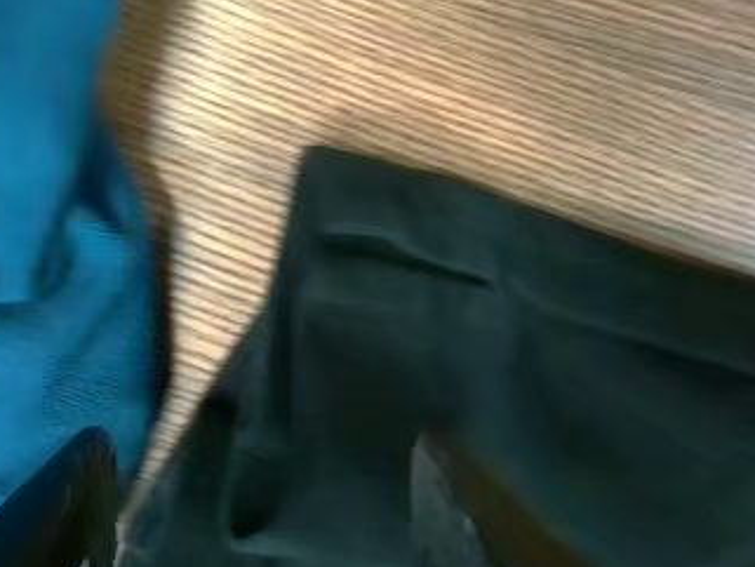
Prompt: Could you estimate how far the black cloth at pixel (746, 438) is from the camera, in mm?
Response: It's roughly 164 millimeters from the lens.

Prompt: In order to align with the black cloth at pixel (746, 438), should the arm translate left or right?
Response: Easy: right.

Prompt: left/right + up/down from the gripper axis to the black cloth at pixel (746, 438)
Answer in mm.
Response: It's 104 millimeters to the right and 47 millimeters down.

